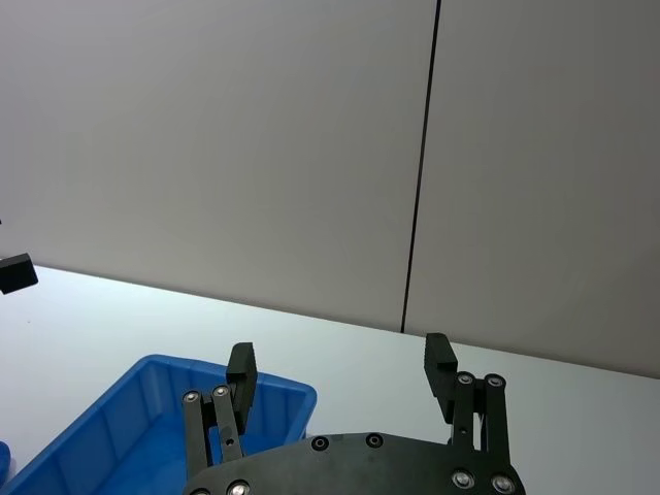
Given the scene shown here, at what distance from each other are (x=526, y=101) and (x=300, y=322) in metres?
0.396

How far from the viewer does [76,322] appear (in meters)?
0.573

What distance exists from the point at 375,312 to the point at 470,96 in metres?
0.306

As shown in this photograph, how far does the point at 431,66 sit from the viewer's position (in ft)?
1.464

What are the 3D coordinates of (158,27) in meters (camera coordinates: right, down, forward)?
(-0.220, -0.287, 0.522)

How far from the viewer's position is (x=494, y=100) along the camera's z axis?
1.428 feet

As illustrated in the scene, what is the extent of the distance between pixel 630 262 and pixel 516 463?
0.259 meters

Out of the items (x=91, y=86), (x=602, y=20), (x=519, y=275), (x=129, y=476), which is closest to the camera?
(x=129, y=476)

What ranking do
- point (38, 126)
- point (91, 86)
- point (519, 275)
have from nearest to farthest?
point (519, 275) → point (91, 86) → point (38, 126)

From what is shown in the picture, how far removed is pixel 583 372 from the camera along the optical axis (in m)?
0.495

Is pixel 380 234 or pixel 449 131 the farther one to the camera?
pixel 380 234

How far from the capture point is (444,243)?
512 mm

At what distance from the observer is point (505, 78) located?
1.393 ft

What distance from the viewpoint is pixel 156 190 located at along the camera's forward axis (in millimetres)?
621

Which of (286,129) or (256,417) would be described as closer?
(256,417)

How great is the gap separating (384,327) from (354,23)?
392mm

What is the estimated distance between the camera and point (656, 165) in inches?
16.19

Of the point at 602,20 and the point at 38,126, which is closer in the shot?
the point at 602,20

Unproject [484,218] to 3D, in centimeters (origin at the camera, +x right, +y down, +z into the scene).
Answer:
(18.7, -3.6, 48.5)

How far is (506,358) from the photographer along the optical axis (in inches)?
20.46

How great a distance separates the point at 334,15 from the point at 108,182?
1.413 ft

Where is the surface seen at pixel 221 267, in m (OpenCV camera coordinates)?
(-0.166, 0.031, 0.636)

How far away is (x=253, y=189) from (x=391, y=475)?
1.662 ft
